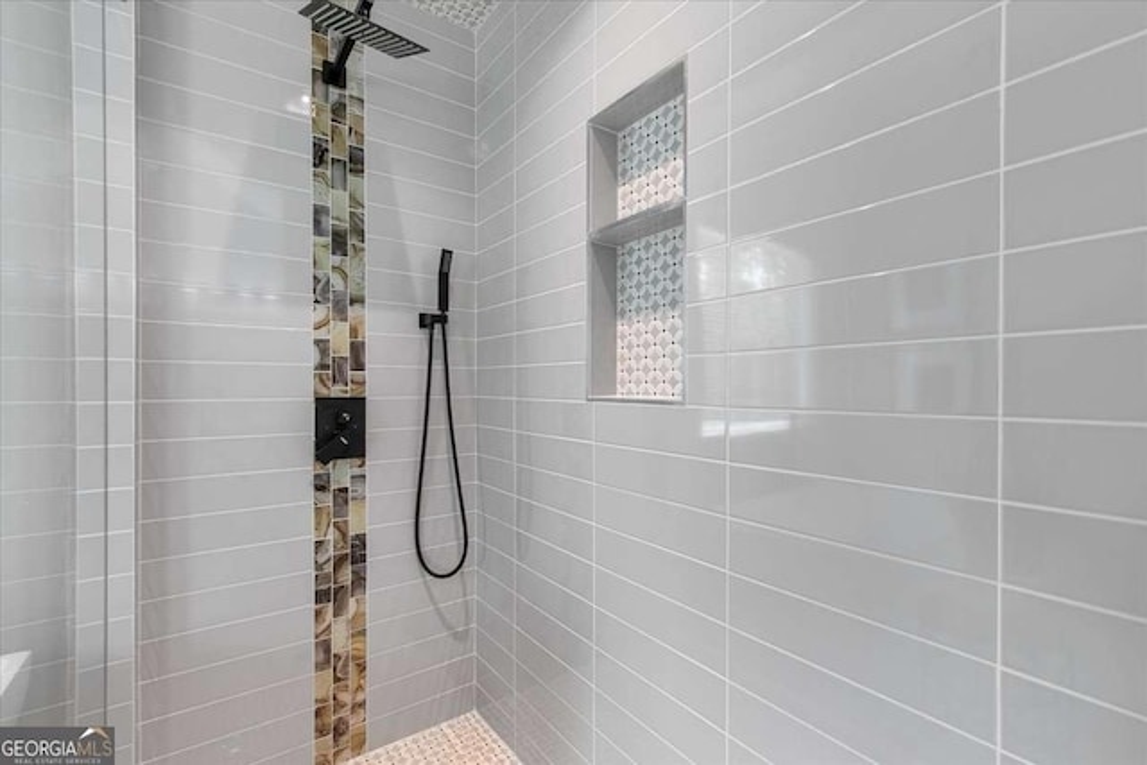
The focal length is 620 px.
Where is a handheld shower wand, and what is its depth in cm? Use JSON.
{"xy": [454, 446], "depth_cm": 168.5}
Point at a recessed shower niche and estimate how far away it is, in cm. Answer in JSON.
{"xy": [637, 244], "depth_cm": 128.7}
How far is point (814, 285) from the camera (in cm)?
88.5
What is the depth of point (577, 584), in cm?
134.1
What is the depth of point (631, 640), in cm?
120.0
